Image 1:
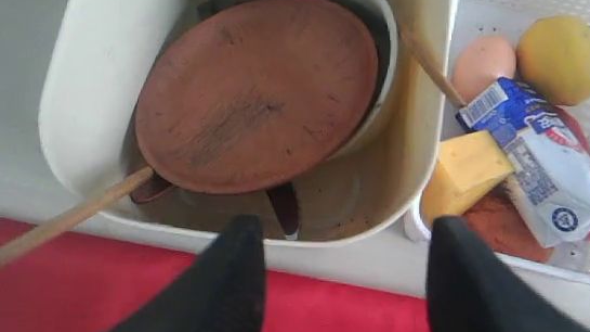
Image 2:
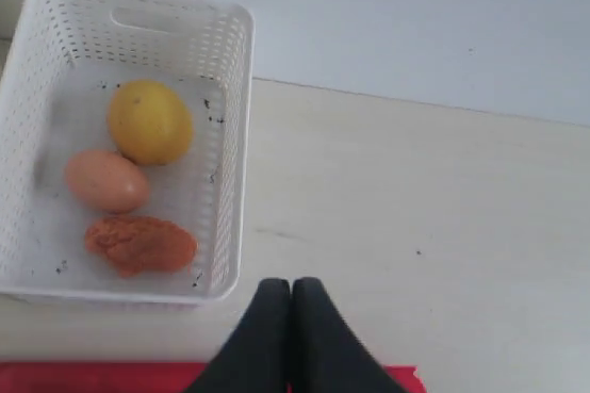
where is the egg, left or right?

left

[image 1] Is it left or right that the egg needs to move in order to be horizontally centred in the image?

left

